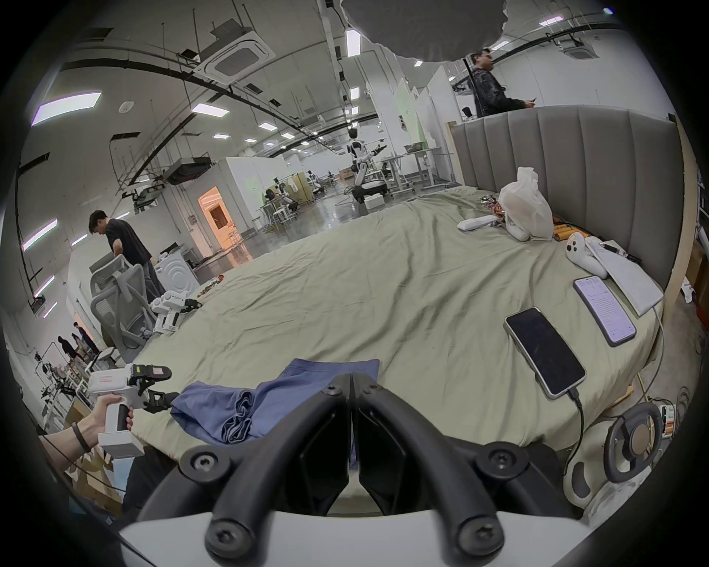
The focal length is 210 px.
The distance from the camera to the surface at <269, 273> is 0.866 metres.
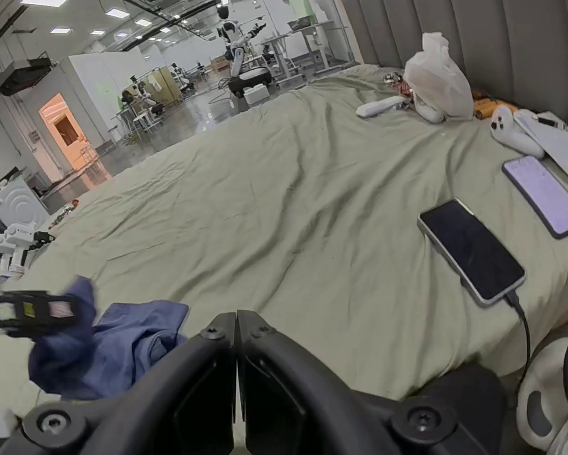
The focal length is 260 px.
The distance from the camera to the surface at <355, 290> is 0.289 metres.
